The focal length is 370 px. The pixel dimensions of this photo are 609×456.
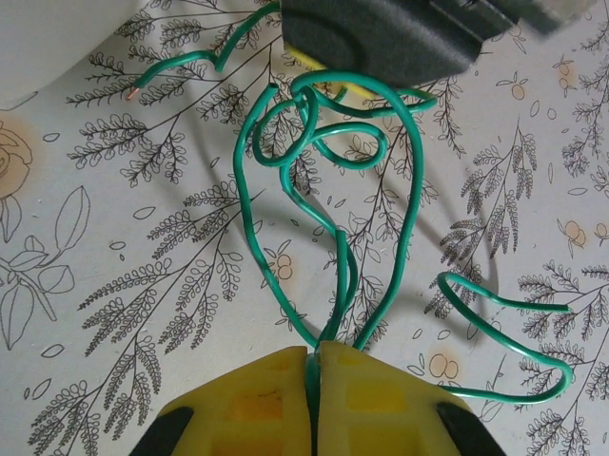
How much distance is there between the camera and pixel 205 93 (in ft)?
0.44

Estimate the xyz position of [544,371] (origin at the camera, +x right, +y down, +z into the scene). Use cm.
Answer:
(10.2, 6.2, 15.8)

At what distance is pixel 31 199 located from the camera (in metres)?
0.11

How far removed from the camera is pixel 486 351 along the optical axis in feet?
0.49

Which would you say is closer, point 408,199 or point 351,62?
point 351,62

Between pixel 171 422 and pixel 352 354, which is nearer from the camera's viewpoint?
pixel 171 422

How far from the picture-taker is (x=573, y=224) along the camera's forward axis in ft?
0.59

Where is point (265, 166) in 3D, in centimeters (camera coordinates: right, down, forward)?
(-1.5, -2.2, 13.5)

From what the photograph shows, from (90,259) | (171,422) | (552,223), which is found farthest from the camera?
(552,223)

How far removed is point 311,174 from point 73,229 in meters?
0.08

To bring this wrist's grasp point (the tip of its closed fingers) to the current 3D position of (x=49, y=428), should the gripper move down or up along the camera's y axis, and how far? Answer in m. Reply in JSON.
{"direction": "down", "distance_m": 0.022}

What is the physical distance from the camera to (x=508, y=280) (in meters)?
0.16

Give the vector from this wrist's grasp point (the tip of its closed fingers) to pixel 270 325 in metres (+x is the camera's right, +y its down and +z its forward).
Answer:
(-0.014, -0.001, 0.033)

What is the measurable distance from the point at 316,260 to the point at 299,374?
0.209 feet

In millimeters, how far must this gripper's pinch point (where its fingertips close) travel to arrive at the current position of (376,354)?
50

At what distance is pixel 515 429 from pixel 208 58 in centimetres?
18.9

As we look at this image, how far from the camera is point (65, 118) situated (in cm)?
11.8

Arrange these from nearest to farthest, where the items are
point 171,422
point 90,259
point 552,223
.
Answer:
1. point 171,422
2. point 90,259
3. point 552,223

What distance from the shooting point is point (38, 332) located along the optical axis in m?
0.11

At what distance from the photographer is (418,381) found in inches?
2.83

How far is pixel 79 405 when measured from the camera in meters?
0.10

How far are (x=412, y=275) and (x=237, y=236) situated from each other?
0.230 ft

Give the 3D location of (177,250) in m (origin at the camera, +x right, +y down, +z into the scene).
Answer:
(-0.043, 0.007, 0.122)

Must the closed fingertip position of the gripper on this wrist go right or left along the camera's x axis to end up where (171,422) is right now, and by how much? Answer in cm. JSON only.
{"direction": "left", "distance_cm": 2.4}

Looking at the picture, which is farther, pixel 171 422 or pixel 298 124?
pixel 298 124

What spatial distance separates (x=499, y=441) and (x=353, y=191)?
11.4cm
